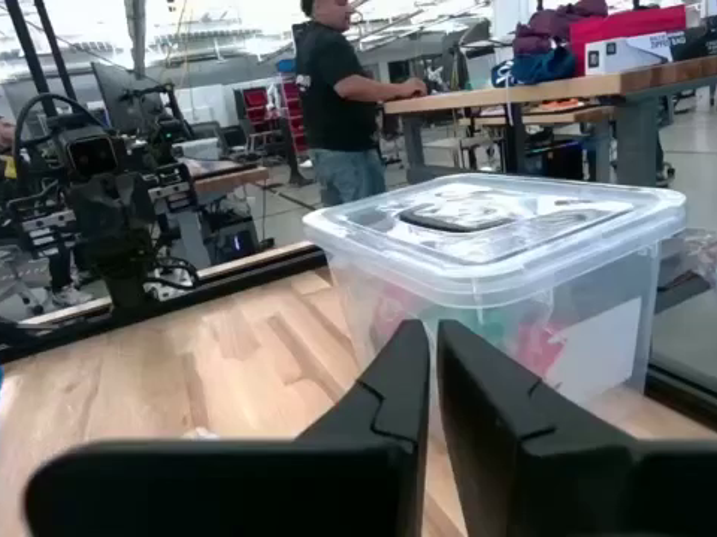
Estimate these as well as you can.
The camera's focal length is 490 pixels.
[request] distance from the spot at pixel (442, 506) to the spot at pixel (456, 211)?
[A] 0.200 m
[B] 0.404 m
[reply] [A]
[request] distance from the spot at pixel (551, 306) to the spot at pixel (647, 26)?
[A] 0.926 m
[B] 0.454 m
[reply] [A]
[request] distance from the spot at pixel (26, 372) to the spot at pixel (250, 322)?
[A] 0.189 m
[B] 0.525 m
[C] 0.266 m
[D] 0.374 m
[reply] [C]
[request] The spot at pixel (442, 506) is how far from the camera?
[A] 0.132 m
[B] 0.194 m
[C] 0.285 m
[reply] [C]
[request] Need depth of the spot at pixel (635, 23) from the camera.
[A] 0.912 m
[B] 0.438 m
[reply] [A]
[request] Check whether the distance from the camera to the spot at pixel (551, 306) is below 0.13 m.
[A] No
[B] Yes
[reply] [A]
